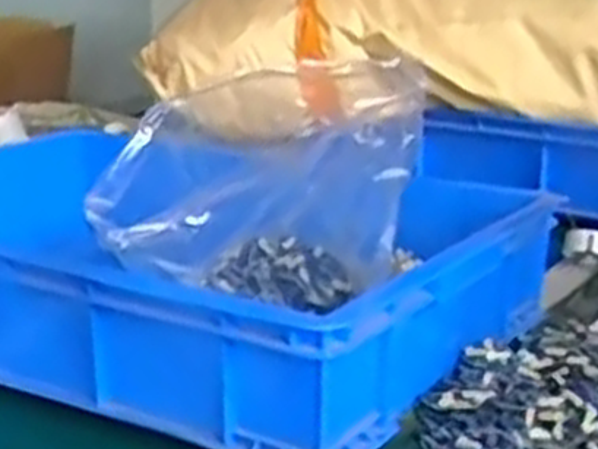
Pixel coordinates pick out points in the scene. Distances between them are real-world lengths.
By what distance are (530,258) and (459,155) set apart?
0.47 meters

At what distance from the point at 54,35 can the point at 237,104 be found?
138.7 centimetres

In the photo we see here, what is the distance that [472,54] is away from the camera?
1.38 meters

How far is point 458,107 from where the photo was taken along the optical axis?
4.579ft

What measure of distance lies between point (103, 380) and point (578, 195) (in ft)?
2.44

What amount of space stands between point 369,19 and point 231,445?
78.0 cm

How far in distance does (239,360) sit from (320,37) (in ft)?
2.37

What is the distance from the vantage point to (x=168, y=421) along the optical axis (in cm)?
77.6

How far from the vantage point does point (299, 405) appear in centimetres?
71.0

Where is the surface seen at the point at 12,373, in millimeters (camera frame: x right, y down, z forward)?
(-228, 118, 857)

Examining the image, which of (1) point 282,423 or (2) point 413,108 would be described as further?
(2) point 413,108

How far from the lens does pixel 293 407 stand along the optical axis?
0.71m

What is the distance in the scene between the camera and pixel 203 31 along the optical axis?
4.491ft

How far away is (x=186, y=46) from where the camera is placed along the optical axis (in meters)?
1.36

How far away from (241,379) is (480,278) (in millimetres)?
260

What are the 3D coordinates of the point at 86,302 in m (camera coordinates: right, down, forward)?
(-0.153, 0.056, 0.783)

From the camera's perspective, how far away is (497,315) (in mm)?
949

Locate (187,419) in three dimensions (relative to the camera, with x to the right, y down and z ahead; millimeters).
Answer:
(-79, 137, 765)

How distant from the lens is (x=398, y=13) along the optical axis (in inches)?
54.84
